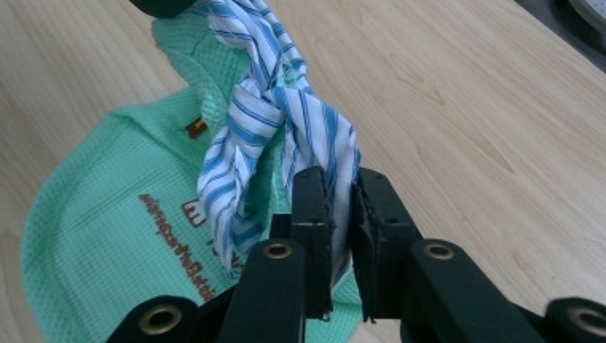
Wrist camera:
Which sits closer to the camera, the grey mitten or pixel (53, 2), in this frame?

I don't see any grey mitten in this image.

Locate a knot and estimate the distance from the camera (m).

(265, 109), 0.098m

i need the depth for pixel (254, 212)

0.115m

